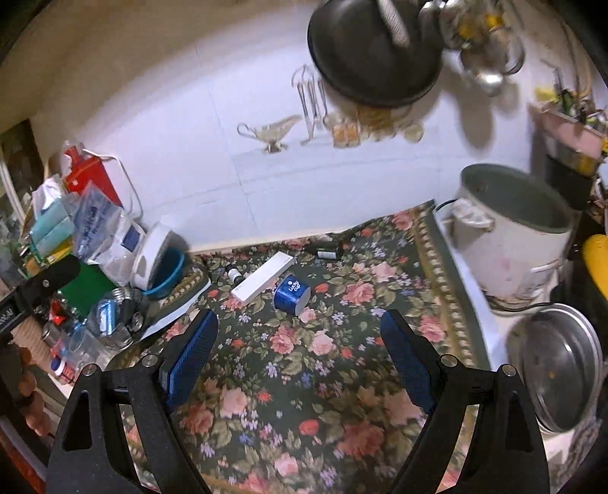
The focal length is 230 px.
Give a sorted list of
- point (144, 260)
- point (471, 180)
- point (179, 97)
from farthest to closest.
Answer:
point (144, 260), point (179, 97), point (471, 180)

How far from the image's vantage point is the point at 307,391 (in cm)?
30.8

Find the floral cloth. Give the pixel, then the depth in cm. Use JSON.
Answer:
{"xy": [296, 380], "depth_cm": 32.7}

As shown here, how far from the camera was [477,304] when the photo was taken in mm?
298

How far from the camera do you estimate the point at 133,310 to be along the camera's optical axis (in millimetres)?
466

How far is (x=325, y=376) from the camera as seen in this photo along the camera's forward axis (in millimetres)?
322

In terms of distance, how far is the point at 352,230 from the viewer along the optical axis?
52.2cm

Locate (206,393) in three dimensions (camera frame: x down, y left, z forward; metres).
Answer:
(0.248, 0.158, 0.330)

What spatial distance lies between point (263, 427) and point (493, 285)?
1.387ft

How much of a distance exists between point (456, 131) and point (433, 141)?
6.1cm

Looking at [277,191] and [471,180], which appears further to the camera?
[277,191]

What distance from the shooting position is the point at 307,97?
36.5cm

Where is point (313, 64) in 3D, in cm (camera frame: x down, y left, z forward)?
(-33.6, -3.0, 32.2)

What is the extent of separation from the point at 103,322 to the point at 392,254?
0.711 m

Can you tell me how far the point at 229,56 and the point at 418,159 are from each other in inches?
17.02

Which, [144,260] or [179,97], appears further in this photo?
[144,260]

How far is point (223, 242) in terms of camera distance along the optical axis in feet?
2.010

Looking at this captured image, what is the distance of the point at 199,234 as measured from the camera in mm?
604
